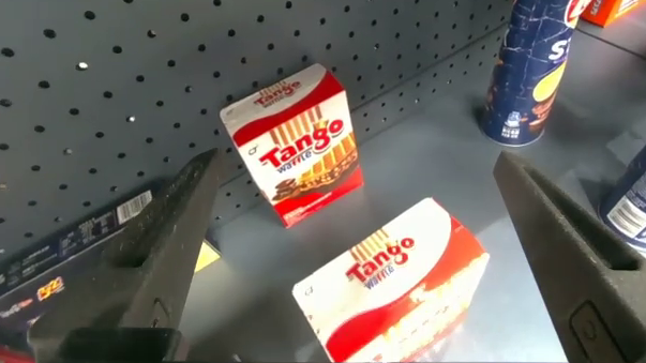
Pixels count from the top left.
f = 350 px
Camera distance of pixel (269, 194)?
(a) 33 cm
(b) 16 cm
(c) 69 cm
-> (a)
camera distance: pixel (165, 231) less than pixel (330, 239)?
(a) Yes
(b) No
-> (a)
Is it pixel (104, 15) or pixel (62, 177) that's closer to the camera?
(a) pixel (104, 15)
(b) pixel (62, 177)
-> (a)
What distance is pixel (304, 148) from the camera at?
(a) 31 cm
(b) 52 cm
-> (a)
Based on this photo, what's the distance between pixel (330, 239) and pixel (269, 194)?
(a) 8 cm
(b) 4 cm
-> (a)
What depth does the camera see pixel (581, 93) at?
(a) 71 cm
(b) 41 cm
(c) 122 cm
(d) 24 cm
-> (b)
